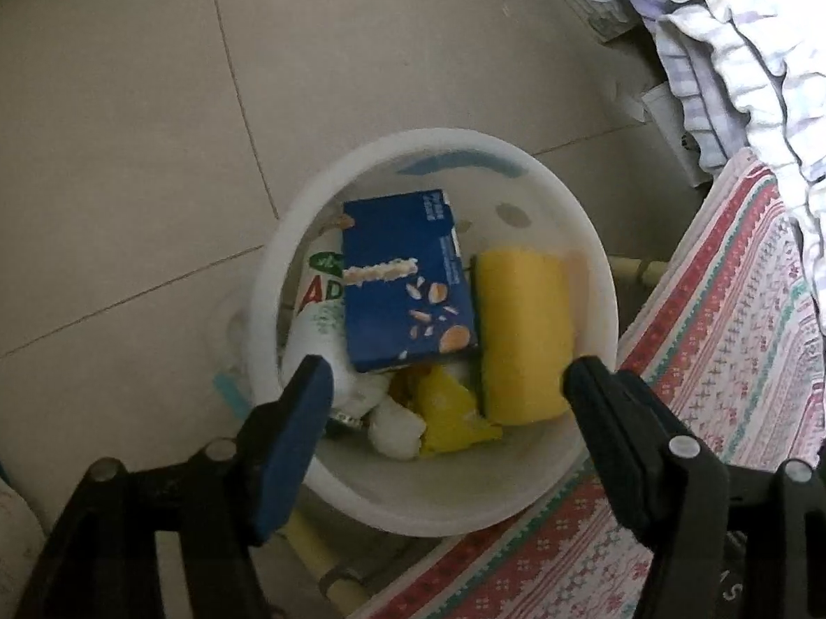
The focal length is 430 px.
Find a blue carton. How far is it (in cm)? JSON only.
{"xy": [407, 293], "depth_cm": 19.9}
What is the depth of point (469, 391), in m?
0.21
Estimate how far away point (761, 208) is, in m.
0.33
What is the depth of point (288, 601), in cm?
36.1
